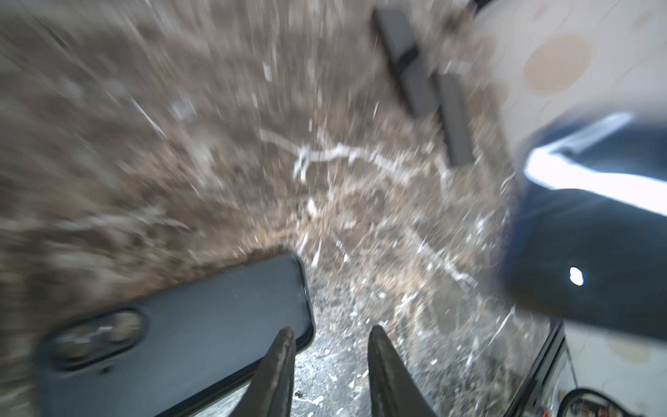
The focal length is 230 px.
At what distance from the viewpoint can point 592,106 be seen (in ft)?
1.51

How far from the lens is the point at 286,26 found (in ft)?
0.76

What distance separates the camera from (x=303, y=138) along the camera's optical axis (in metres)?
0.22

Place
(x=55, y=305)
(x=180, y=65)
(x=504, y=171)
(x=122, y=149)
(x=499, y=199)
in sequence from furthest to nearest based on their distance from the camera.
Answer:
(x=504, y=171), (x=499, y=199), (x=180, y=65), (x=122, y=149), (x=55, y=305)

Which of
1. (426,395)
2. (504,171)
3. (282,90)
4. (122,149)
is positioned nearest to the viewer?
(122,149)

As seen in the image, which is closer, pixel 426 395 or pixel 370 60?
pixel 426 395

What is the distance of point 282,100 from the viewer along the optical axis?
0.22 metres

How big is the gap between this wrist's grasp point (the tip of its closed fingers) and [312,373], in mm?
128

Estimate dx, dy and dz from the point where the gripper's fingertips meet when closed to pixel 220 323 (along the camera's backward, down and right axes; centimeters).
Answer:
(-7.0, 2.4, -7.6)

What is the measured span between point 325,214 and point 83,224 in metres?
0.16

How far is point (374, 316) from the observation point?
24.1cm

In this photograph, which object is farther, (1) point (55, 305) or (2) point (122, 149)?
(2) point (122, 149)

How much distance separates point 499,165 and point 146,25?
56.7cm

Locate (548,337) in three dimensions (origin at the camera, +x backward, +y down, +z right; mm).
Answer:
(-491, 253, 460)

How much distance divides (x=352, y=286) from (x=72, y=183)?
0.700 feet

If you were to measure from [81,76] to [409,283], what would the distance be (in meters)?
0.32

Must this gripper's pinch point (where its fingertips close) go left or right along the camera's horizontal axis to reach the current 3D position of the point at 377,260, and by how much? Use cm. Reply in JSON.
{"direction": "right", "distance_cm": 5.2}

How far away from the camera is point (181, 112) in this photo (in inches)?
6.68

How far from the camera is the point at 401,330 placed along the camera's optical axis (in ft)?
0.85

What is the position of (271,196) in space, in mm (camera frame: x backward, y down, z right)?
(-198, -10, -50)

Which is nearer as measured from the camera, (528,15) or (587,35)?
(587,35)

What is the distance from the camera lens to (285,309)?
19.1cm

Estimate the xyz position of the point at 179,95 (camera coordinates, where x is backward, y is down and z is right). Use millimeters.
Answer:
(-170, -77, -110)

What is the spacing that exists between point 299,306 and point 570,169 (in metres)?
0.18

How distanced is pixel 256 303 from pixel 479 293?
34.6 centimetres

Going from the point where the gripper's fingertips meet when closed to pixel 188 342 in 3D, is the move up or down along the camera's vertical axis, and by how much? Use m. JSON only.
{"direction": "down", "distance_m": 0.031}

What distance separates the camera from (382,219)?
0.27 m
